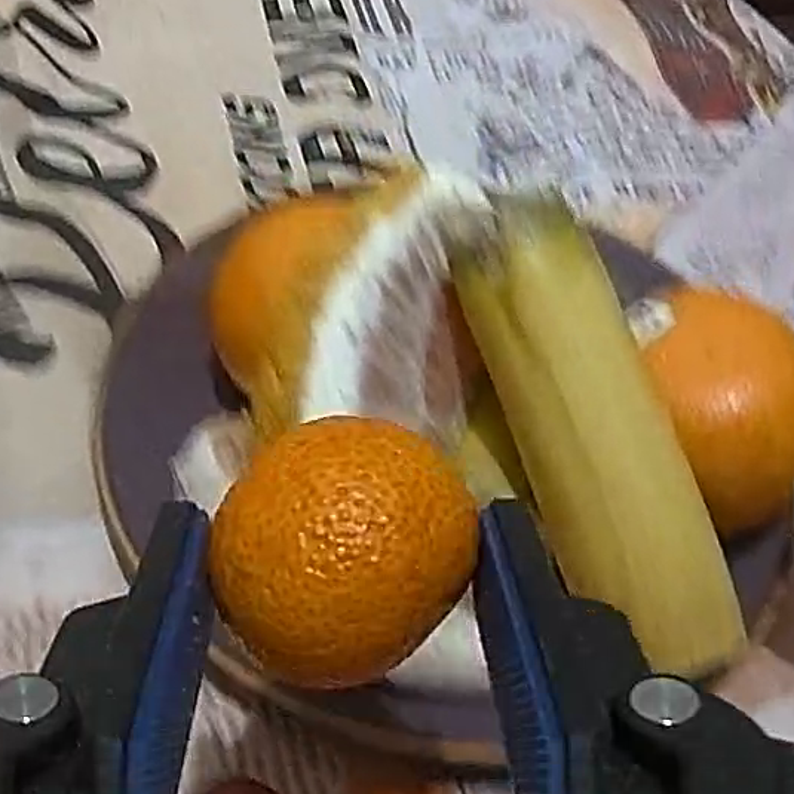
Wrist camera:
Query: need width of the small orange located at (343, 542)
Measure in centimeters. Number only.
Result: 3.2
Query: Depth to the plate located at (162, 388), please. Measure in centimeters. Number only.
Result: 24.0
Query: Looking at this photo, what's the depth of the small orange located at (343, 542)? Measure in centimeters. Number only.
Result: 10.8
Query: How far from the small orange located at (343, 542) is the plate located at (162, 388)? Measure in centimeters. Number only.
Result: 14.1
